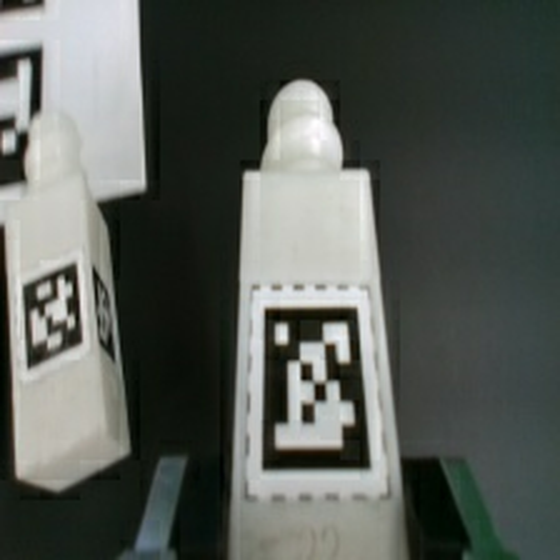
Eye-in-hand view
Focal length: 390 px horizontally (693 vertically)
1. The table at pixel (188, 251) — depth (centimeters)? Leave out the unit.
18.7
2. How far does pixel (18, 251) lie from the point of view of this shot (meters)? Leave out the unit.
0.151
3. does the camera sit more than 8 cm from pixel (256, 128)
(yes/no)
Yes.
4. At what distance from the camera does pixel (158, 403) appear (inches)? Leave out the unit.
6.7
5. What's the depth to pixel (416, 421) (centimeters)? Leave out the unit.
17.6
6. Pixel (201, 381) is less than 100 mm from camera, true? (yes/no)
No.
